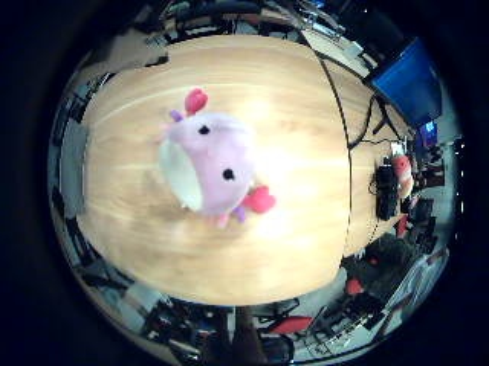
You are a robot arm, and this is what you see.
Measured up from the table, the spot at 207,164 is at nine centimetres.
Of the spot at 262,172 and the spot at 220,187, the spot at 220,187 is higher.
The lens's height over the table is eighteen centimetres.
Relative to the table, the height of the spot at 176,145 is nine centimetres.
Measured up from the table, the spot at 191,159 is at nine centimetres.
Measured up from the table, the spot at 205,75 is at zero centimetres.
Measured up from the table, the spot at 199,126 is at nine centimetres.
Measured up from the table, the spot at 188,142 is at nine centimetres.
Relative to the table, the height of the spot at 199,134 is nine centimetres.
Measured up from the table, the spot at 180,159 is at nine centimetres.
